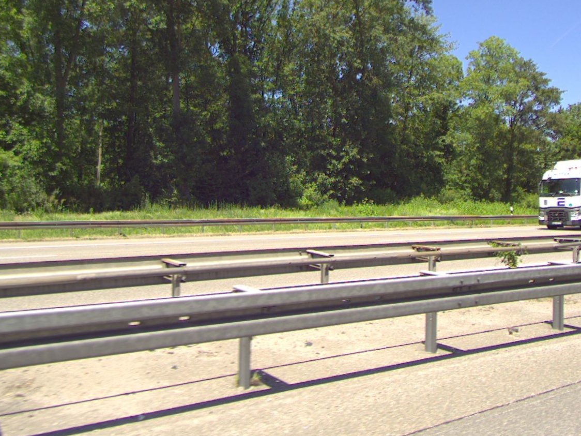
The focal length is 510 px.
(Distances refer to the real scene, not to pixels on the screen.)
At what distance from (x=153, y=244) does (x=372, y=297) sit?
12.6 m

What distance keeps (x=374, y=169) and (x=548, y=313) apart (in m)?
46.2

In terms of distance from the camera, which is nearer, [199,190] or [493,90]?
[199,190]

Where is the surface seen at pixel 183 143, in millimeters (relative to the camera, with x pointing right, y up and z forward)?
(-7160, 4777, 33318)

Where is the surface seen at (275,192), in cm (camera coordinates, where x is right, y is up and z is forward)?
(-134, 211, 4361)

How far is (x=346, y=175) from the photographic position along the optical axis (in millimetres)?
46223

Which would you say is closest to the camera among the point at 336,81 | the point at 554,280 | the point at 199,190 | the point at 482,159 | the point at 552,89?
the point at 554,280

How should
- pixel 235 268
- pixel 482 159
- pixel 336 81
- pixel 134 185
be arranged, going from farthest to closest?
pixel 482 159 → pixel 336 81 → pixel 134 185 → pixel 235 268

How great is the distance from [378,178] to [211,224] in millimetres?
29704

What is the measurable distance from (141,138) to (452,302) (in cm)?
3936

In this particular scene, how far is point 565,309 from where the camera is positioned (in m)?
6.92

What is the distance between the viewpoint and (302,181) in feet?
150

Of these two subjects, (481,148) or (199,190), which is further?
(481,148)

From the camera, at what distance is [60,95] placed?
3267cm

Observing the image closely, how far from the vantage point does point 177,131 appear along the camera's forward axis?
110 feet

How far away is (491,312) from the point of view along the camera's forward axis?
6.69 m

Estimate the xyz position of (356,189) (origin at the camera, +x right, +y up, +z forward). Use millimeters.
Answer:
(6417, 2743, 50196)

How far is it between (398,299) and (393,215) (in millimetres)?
27199

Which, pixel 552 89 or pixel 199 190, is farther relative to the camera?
pixel 552 89

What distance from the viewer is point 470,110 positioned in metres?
52.5

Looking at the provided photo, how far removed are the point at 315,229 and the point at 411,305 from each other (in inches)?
827

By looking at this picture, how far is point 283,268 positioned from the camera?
654 cm

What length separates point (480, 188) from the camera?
2239 inches
